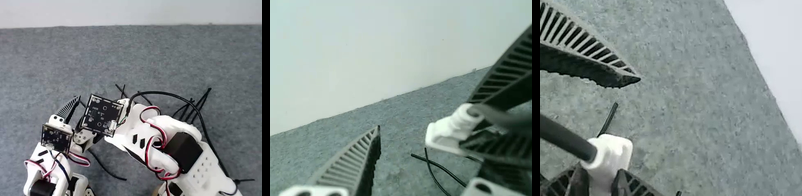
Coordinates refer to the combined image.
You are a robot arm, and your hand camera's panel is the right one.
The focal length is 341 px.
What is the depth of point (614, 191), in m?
0.12
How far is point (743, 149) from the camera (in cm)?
44.6
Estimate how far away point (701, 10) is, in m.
0.52
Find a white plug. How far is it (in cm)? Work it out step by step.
Pixel: (609, 151)
Opposite edges: (597, 185), (614, 136)
Size in pixels = √((614 − 597)² + (185 − 136)²) = 52 px
True size ≈ 2.0 cm
Distance from the camera = focal length × true size / size in pixels = 341 × 2.0 / 52 = 13.1 cm
